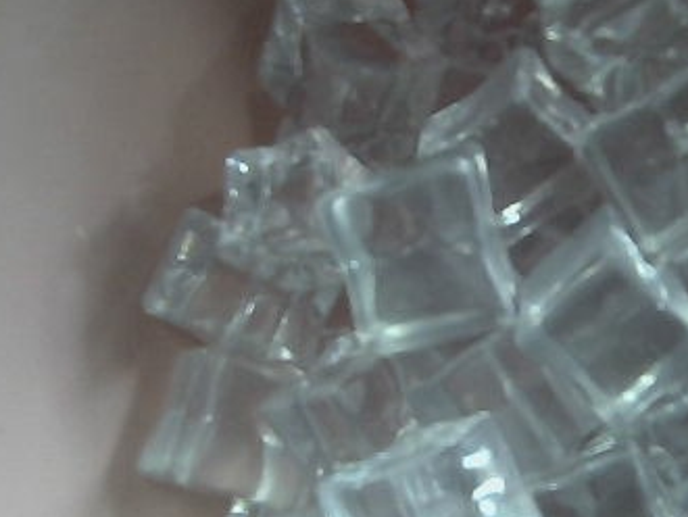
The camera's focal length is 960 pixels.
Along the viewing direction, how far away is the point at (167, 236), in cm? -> Roughly 16.9 cm
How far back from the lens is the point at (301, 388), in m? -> Roughly 0.165 m
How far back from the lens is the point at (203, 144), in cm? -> Roughly 16.3 cm
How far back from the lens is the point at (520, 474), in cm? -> Roughly 14.9 cm
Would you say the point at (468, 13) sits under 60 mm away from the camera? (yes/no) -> No
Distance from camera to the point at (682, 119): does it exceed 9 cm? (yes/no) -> Yes
